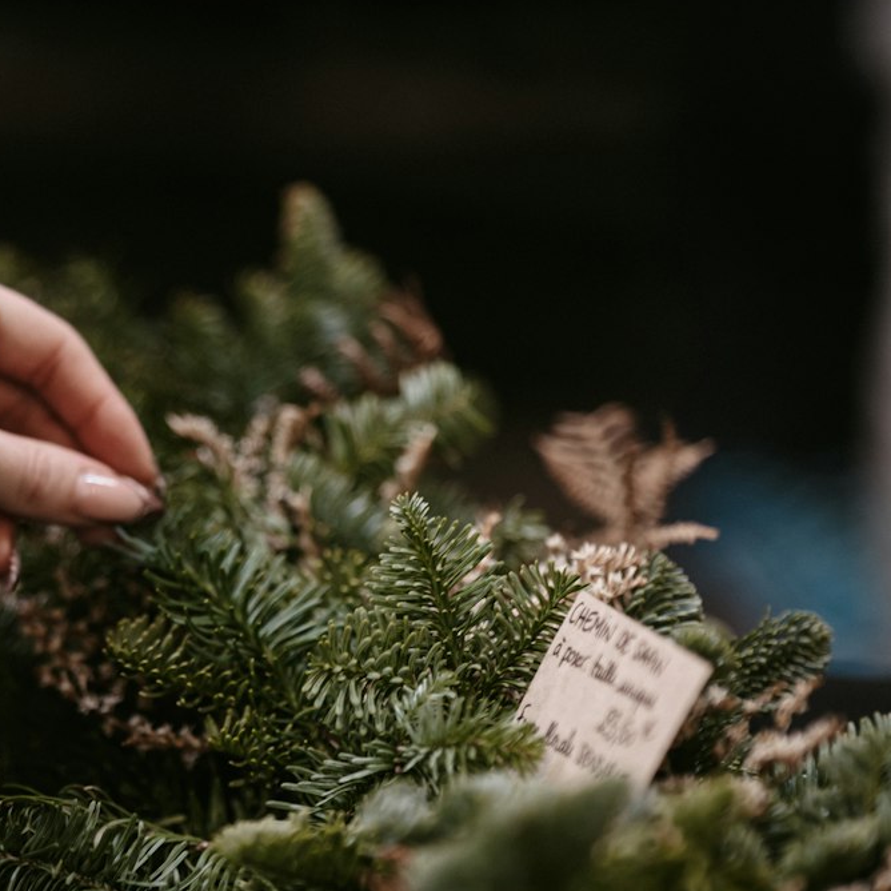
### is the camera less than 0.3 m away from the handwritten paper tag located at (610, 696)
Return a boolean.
false

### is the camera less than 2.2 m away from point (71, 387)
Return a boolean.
true

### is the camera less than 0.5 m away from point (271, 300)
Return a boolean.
false

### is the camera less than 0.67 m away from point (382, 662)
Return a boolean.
false

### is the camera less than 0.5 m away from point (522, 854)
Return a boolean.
false

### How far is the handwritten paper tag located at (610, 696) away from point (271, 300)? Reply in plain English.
The straight-line distance between the handwritten paper tag located at (610, 696) and point (271, 300) is 39.1 cm.

